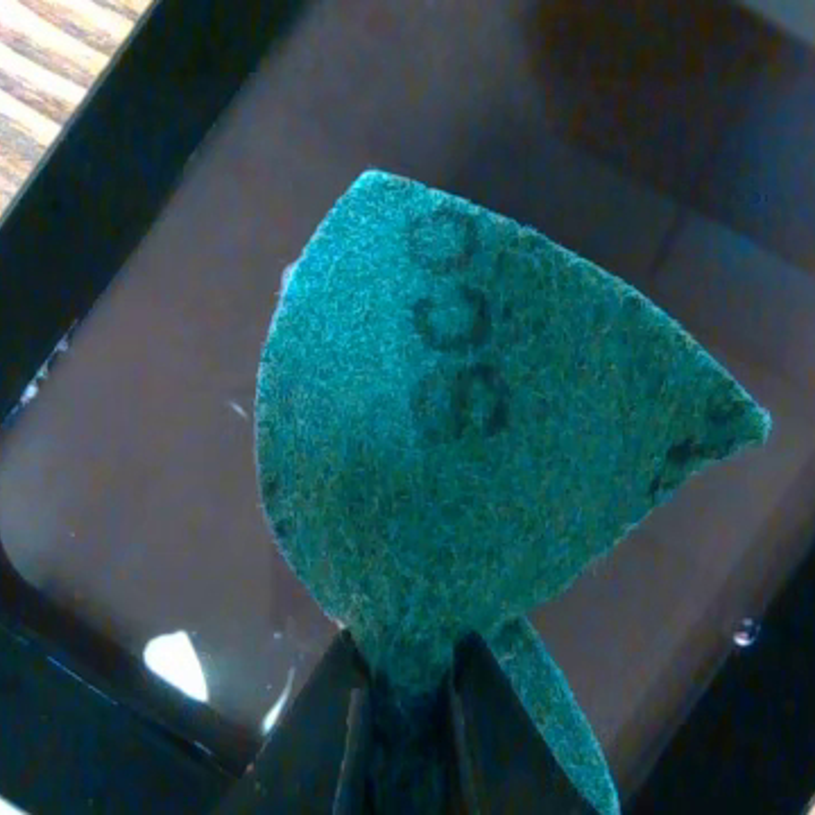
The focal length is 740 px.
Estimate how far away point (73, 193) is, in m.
0.143
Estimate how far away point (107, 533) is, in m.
0.172
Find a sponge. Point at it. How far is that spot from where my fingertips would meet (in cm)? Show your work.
Where the fingertips would meet: at (399, 669), depth ≈ 9.5 cm
Sponge: at (494, 406), depth ≈ 8.3 cm
Forward = object depth − fingertip depth = 8.3 − 9.5 = -1.2 cm
Right of the fingertips ≈ 1.1 cm
Down from the fingertips ≈ -3.4 cm
Total distance = √(forward² + right² + down²) = √((-1.2)² + 1.1² + (-3.4)²) = 3.8 cm
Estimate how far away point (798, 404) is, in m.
0.176
